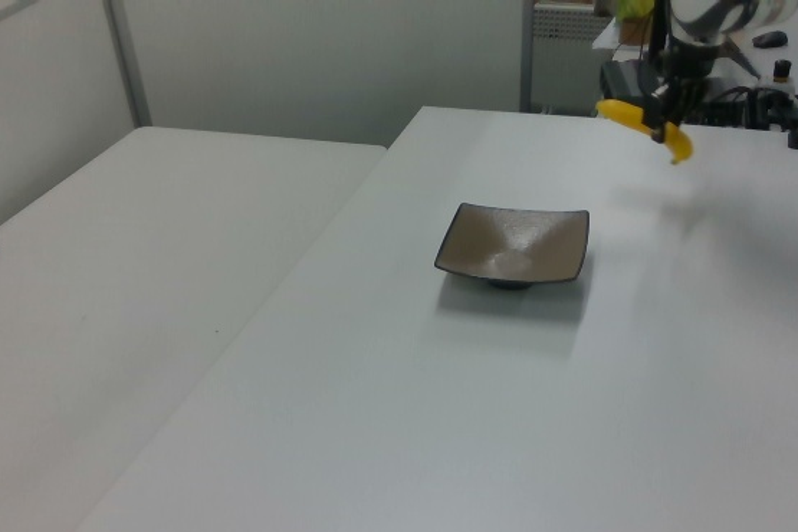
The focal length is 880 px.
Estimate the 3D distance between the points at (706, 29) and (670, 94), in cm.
20.5
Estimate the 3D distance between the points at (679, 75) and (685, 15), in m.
0.18
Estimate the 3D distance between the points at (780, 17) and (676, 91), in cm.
19.9
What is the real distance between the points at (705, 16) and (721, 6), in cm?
2.5
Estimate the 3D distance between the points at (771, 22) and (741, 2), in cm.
12.5
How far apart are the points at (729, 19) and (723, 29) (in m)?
0.02
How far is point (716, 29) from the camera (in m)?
1.17
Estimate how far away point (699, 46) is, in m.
1.33
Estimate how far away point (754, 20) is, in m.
1.18
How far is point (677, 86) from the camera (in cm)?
136.6
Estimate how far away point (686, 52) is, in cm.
131.9
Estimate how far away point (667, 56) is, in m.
1.35
